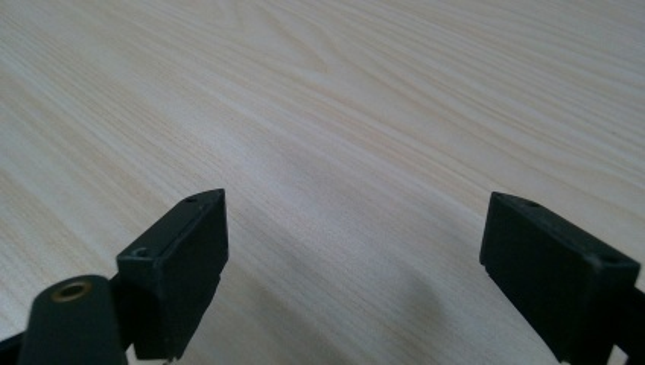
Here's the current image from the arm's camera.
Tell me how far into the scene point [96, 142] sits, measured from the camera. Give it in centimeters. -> It's about 14.0 centimeters away.
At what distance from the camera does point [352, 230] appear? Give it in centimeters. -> Roughly 12.9 centimeters.
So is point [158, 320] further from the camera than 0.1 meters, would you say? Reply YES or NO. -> NO
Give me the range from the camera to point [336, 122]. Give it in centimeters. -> Depth: 15.7 centimeters.
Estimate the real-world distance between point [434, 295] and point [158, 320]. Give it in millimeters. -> I'd say 91 millimeters.
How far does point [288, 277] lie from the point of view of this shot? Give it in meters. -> I'd say 0.117 meters.
